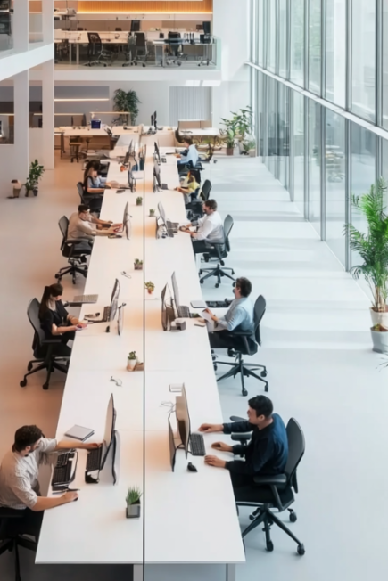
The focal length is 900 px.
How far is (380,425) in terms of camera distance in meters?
7.75

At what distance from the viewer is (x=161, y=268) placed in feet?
32.8

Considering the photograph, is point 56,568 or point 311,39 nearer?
point 56,568

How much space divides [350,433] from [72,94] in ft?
67.0

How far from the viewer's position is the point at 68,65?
2178 cm

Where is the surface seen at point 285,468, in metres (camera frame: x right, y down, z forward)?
(0.59, 1.14, 5.88)

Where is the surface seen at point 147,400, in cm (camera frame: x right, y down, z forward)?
(-33, 79, 650)

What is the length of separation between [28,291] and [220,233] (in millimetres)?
2673

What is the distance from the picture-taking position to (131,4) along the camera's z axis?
25751 millimetres

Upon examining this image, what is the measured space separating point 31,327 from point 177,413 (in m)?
4.52

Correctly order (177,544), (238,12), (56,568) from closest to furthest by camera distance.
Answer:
(177,544), (56,568), (238,12)

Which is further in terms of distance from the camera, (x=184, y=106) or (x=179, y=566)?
(x=184, y=106)

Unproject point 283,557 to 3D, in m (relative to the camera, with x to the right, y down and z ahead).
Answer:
(0.56, 1.68, 5.79)

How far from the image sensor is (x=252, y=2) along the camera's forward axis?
25.0 m

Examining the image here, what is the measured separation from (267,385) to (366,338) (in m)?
1.97

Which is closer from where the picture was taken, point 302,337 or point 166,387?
point 166,387

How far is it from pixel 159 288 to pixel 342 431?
257cm

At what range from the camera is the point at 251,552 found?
231 inches

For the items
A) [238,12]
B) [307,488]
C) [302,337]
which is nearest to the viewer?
[307,488]

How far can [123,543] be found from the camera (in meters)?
4.76

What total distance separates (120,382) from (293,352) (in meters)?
3.03

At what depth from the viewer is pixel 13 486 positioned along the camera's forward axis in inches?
205

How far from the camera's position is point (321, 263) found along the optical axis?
1300 cm
